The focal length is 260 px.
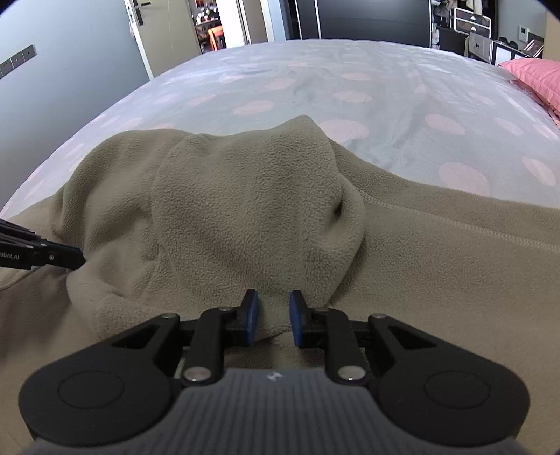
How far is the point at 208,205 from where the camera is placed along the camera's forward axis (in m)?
0.154

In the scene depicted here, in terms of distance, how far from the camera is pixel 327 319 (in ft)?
0.294

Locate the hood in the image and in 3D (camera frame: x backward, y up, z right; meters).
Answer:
(244, 192), at (-0.156, 0.026, -0.019)

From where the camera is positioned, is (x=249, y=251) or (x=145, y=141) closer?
(x=249, y=251)

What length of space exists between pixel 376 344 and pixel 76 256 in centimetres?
24.0

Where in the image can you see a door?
[139,35]

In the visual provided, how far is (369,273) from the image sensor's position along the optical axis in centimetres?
13.8

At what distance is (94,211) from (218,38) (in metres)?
3.843

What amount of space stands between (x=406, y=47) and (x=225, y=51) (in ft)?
2.835

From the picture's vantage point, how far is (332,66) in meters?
0.571

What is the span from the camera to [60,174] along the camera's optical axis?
431 mm

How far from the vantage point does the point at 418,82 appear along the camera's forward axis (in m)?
0.461

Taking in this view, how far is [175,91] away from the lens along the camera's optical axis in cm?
63.7

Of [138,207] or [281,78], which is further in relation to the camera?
[281,78]

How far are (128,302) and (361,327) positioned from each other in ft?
0.407

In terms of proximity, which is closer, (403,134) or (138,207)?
(138,207)

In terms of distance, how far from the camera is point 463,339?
4.32 inches

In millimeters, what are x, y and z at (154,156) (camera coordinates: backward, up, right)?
(-193, 65, -101)

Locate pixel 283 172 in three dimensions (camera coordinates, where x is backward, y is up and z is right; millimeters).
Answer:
(-154, 38, 4)
